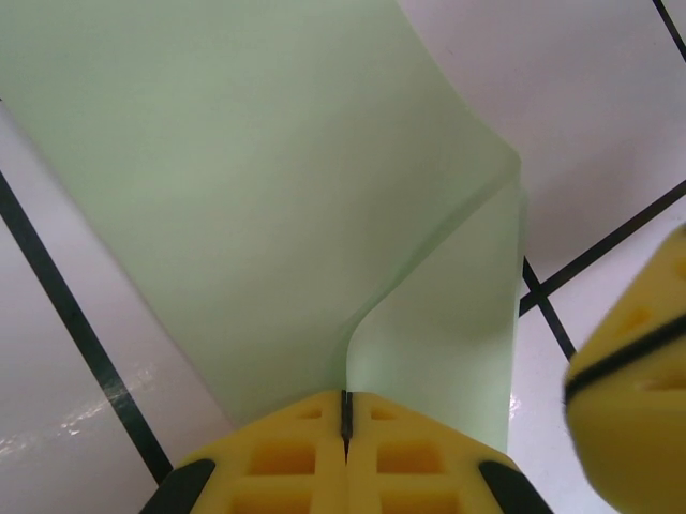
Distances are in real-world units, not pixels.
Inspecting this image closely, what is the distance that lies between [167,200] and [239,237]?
0.68 inches

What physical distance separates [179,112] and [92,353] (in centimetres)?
5.5

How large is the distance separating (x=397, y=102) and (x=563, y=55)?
0.199ft

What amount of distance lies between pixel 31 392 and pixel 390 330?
0.247 ft

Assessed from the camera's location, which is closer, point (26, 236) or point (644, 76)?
point (26, 236)

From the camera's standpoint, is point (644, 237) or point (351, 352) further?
point (644, 237)

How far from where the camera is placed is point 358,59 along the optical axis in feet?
0.36

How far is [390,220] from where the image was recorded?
0.348 ft

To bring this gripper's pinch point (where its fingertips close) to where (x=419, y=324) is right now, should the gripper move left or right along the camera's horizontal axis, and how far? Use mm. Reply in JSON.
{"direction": "right", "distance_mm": 18}

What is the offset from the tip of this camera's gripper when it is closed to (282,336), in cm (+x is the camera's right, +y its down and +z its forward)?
(-1.5, -1.7, 0.2)

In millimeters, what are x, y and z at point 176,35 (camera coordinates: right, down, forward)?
(-38, -52, 97)

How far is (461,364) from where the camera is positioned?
10.7 cm

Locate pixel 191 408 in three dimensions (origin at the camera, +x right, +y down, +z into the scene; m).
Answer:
(-0.031, 0.031, 0.088)

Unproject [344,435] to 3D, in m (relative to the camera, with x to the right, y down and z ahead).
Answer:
(0.001, 0.030, 0.071)

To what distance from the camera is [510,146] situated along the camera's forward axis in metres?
0.12

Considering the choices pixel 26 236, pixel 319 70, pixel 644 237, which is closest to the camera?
pixel 26 236

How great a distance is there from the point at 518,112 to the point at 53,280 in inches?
4.89

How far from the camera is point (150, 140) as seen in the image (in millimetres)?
93

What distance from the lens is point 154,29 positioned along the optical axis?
9.6cm

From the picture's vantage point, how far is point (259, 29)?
0.10m

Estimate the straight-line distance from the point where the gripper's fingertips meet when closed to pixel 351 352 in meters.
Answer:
0.01

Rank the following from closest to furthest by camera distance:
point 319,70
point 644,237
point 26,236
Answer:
point 26,236
point 319,70
point 644,237

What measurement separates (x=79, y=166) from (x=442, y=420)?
0.330ft

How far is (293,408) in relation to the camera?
82 millimetres

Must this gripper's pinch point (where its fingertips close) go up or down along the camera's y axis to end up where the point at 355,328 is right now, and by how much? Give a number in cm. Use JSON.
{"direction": "up", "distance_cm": 1.8}

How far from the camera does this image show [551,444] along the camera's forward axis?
0.364 feet

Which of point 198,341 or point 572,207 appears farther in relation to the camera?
point 572,207
